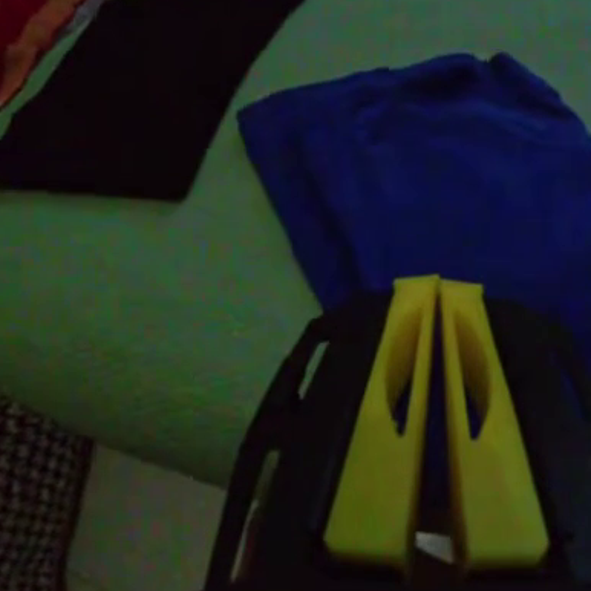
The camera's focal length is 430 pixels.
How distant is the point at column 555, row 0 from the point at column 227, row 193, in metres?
0.749m
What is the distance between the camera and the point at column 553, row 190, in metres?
0.394m
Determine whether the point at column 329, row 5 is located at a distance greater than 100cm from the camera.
no
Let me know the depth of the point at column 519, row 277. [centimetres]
35.9cm
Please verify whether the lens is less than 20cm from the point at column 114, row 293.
no
